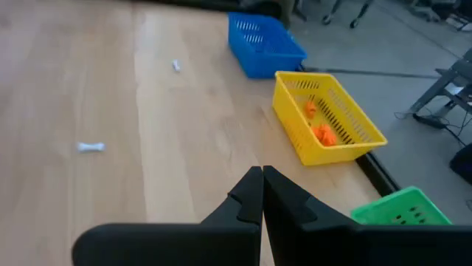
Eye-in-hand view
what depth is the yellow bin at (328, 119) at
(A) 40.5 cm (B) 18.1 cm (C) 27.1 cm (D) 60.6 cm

A

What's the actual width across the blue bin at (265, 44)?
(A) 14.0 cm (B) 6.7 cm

A

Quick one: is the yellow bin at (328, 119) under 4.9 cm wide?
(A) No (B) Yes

A

